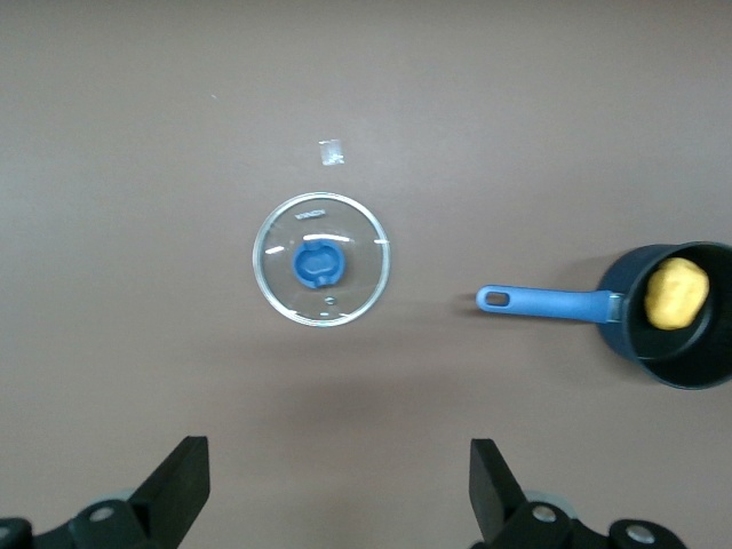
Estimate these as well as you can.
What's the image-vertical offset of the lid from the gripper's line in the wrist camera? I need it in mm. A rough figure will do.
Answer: up: 52 millimetres
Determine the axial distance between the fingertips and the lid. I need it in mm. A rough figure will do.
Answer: roughly 387 millimetres
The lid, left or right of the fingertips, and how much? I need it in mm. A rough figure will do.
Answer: left: 50 millimetres
